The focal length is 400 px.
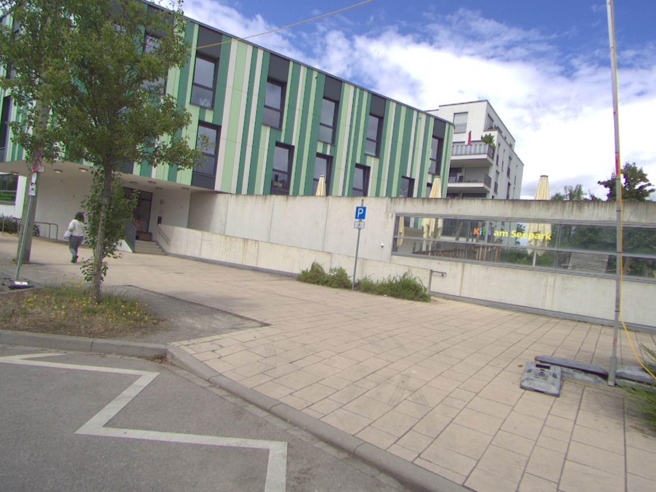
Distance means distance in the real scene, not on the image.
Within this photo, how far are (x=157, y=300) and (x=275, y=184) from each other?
15.9 metres

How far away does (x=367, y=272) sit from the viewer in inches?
542

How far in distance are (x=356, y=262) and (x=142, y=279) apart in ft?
22.1

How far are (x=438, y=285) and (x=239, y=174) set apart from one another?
12626 mm

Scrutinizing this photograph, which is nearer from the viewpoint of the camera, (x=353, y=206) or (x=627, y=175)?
(x=627, y=175)

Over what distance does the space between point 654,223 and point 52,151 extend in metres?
13.7

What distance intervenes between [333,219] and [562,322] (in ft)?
30.1

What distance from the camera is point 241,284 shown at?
1200cm

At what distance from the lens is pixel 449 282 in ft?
44.9

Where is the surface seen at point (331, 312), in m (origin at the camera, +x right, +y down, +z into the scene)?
(0.09, 1.36, 8.54)

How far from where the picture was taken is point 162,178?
19775 millimetres

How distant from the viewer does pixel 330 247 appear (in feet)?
55.0

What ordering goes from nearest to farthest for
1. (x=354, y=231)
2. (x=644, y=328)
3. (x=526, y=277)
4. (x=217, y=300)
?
1. (x=217, y=300)
2. (x=644, y=328)
3. (x=526, y=277)
4. (x=354, y=231)

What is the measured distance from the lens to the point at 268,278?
47.5ft

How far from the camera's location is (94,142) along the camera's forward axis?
6.42 meters

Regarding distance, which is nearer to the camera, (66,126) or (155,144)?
(66,126)

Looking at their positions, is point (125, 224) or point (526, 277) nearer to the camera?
point (125, 224)

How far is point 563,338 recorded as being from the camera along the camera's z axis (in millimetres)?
8119

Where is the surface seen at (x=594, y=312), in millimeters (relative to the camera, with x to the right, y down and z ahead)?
(7518, 1805, 11161)

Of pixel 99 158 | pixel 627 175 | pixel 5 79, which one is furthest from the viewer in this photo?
pixel 99 158

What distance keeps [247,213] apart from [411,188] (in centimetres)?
1287

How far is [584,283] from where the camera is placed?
1136 centimetres

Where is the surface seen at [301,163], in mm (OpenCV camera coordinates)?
(-1541, -4553, 23488)
